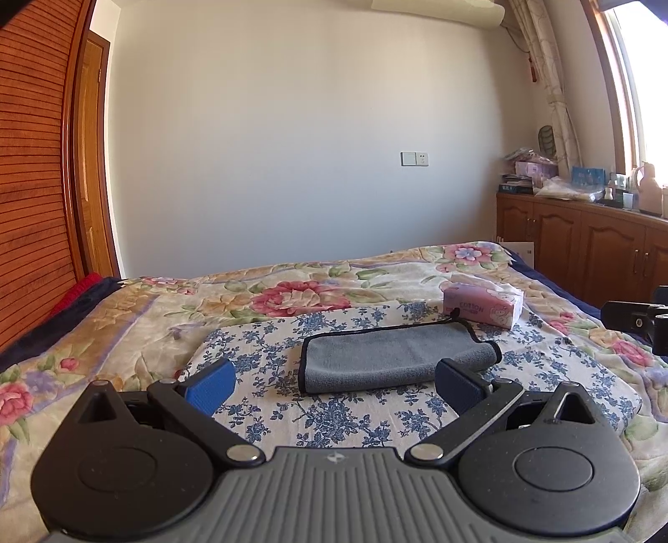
Ranking the point at (413,400) and the point at (367,59) by distance from the camera, which comes out farther? Answer in a sentence.

As for the point at (413,400) and the point at (367,59), the farther away is the point at (367,59).

Tell me how far into the scene the point at (173,130) sits, measured from the camera. Report lengths in centimeters. Answer in a sentence.

The point at (173,130) is at a depth of 147 cm.

depth check: the point at (183,216) vs the point at (437,494), which is farther
Answer in a sentence.

Of the point at (183,216) and the point at (437,494), the camera is farther from the point at (183,216).

86 cm: is the point at (148,82) farther than that from the camera? (yes/no)

Yes

the depth at the point at (212,177) in centimeters? Answer in a sentence.

The estimated depth of the point at (212,177) from the camera is 160 cm.

